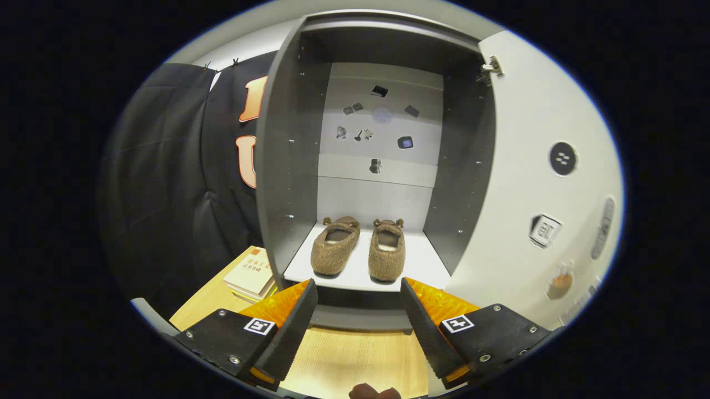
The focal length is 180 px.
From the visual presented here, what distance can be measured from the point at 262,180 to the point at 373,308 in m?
0.437

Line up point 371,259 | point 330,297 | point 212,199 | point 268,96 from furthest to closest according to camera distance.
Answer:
point 212,199 > point 330,297 > point 371,259 > point 268,96

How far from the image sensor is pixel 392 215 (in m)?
0.550

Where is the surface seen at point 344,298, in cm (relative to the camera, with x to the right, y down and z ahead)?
(-4.3, 29.1, 44.3)

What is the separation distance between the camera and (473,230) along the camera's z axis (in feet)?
0.896

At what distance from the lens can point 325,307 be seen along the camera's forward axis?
403mm

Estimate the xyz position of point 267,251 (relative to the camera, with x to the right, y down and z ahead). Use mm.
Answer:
(-152, 85, 262)

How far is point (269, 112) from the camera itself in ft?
0.639

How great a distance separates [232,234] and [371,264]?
0.871m

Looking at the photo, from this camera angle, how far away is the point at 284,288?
0.996ft

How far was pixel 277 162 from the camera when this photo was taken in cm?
25.5

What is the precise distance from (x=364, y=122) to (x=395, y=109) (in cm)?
10.0

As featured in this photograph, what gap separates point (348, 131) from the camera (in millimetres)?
470

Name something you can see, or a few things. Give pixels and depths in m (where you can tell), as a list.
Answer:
- door [532,183]
- shoe cabinet [288,166]: 0.301 m

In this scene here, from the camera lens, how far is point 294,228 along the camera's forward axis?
14.16 inches

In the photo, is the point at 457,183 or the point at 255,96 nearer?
the point at 457,183

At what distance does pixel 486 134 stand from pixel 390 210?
36.9cm

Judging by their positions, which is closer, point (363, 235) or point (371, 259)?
point (371, 259)
